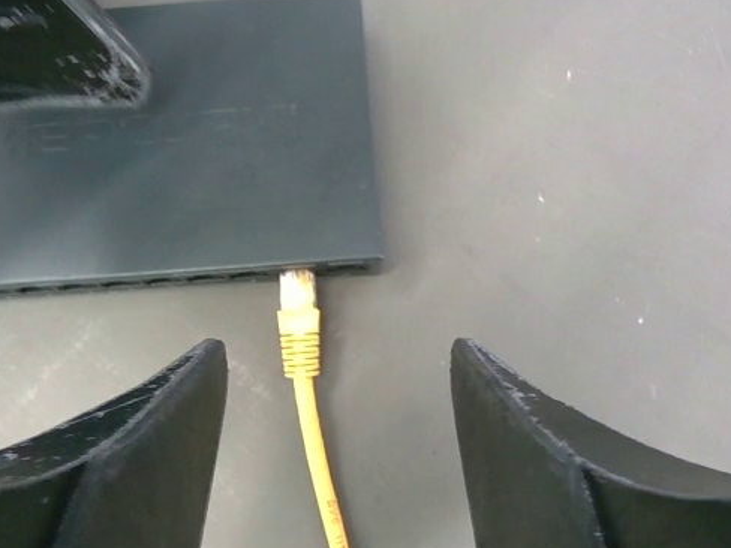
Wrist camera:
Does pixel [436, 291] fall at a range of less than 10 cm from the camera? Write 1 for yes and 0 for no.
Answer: 0
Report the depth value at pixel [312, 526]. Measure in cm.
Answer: Roughly 18.9 cm from the viewpoint.
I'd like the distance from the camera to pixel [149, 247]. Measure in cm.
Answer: 18.5 cm, roughly.
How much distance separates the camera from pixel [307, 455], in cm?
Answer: Close to 18.9 cm.
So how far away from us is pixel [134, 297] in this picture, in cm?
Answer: I'd estimate 20.7 cm.
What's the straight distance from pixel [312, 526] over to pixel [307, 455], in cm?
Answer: approx 2.3 cm
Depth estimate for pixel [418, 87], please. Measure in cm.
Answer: I'd say 22.6 cm.
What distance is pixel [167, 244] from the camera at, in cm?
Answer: Pixel [167, 244] sits about 18.5 cm away.
